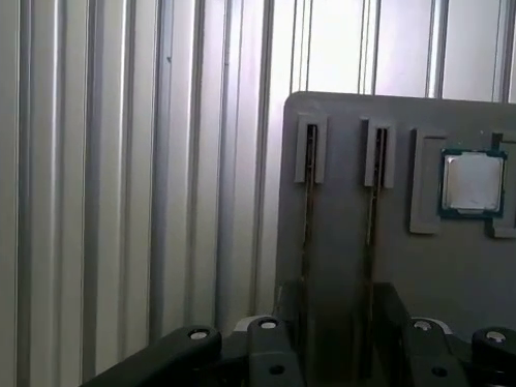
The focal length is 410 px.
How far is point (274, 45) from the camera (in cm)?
23.5
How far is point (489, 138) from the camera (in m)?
0.229
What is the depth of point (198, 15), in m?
0.234
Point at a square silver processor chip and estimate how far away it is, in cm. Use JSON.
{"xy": [471, 188], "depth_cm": 22.2}
